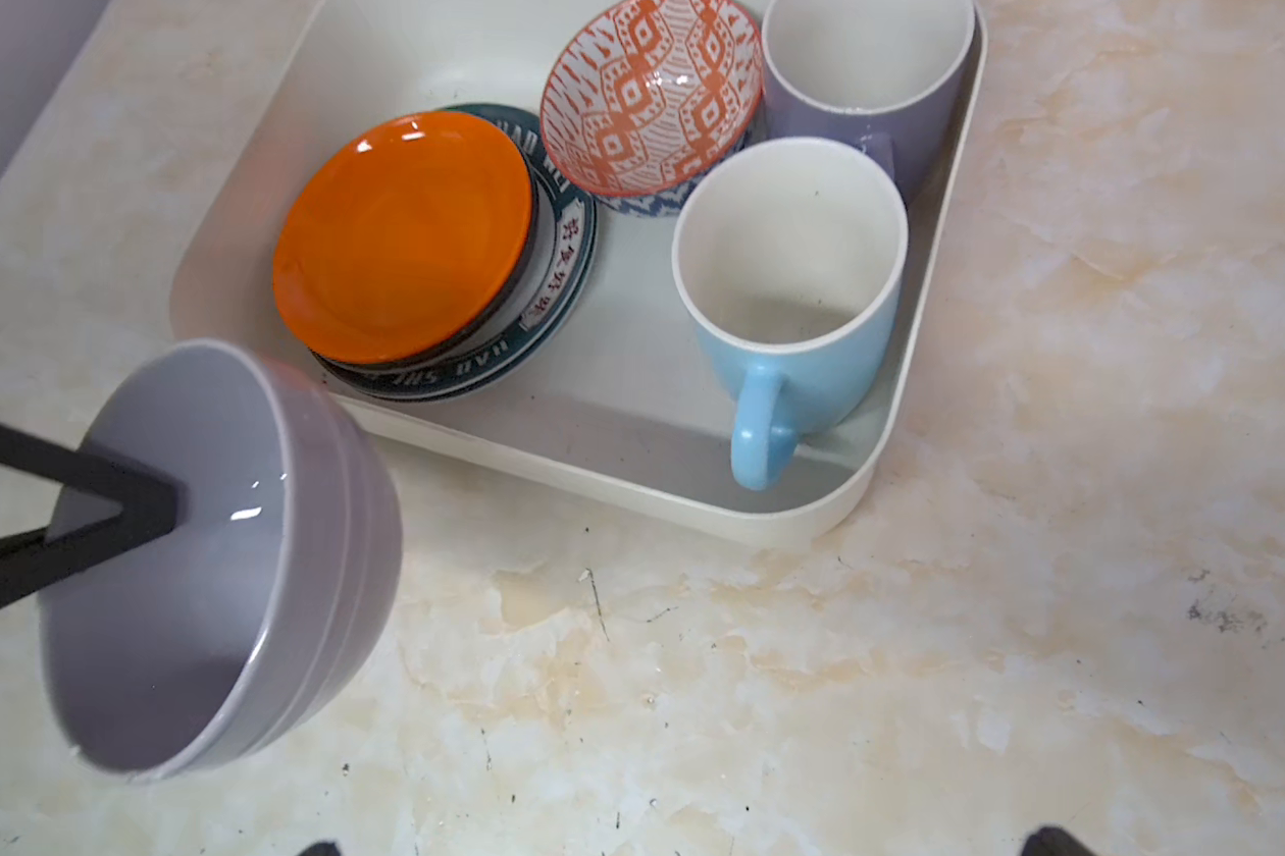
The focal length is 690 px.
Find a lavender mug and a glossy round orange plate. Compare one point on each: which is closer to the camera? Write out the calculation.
Lavender mug: pixel (871, 23), depth ≈ 31.7 cm
Glossy round orange plate: pixel (402, 245), depth ≈ 38.5 cm
Compare the depths: 31.7 < 38.5
Closer: lavender mug
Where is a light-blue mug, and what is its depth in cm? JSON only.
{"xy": [789, 245], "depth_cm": 28.2}
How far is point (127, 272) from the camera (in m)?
0.472
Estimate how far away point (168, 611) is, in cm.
23.8
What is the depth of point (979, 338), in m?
0.329
